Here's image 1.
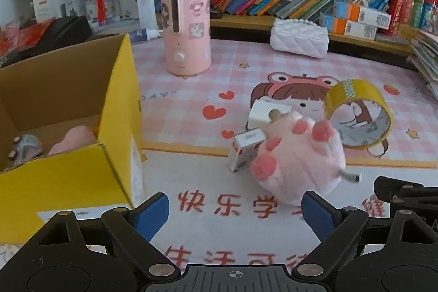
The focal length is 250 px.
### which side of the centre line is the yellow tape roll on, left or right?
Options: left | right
right

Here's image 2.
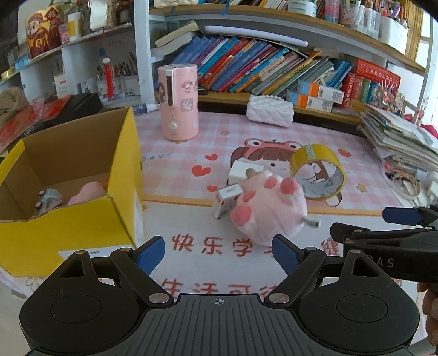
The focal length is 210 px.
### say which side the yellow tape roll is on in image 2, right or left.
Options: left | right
right

